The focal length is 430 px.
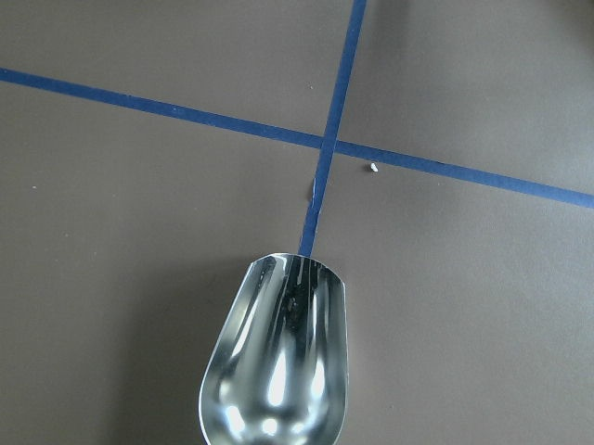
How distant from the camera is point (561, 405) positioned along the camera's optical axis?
32.5 cm

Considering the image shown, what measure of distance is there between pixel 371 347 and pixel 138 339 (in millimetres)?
177

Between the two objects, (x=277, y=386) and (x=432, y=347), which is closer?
(x=277, y=386)

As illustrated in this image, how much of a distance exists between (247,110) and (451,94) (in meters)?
0.162

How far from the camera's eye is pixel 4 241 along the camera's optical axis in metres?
0.328

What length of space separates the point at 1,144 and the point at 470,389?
40.7cm

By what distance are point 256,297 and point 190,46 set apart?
0.666ft

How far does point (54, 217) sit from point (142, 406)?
0.159 metres

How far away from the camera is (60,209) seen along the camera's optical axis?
0.330 meters

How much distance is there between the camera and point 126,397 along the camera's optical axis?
322 millimetres

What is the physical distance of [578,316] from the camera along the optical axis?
0.330m

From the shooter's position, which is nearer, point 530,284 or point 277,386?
point 277,386

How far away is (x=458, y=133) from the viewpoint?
1.108 ft

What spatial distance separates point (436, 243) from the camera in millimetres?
332

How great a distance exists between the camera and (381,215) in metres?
0.333

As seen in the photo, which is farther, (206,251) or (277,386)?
(206,251)

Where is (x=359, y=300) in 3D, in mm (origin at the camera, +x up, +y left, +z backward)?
(-61, -47, -329)

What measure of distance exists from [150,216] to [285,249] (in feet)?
0.350

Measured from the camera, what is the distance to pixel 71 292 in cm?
32.6

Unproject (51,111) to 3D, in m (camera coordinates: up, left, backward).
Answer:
(0.086, 0.193, -0.335)

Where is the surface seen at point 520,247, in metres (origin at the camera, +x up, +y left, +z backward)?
(-0.021, -0.172, -0.333)
